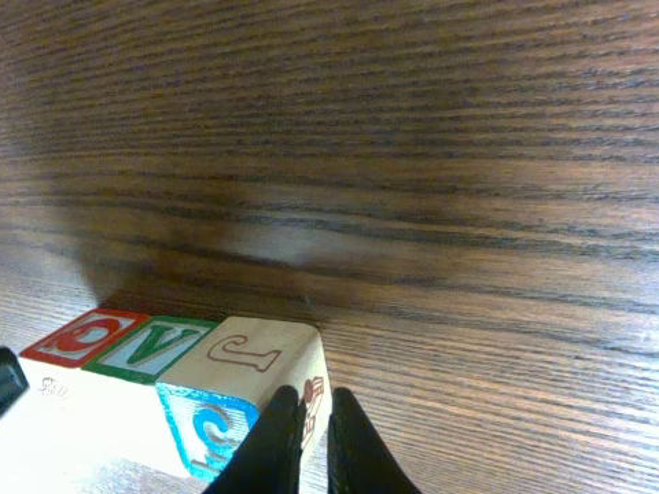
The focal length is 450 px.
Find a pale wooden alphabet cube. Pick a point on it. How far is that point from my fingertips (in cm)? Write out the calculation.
Where the fingertips would meet: at (310, 409), depth ≈ 9.5 cm
Pale wooden alphabet cube: at (258, 354), depth ≈ 10.8 cm
Forward = object depth − fingertip depth = 10.8 − 9.5 = 1.3 cm
Right of the fingertips ≈ -1.3 cm
Down from the fingertips ≈ -0.8 cm
Distance = √(forward² + right² + down²) = √(1.3² + (-1.3)² + (-0.8)²) = 2.0 cm
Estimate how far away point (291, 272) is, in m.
0.113
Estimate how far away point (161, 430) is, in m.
0.111
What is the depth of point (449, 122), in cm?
8.3
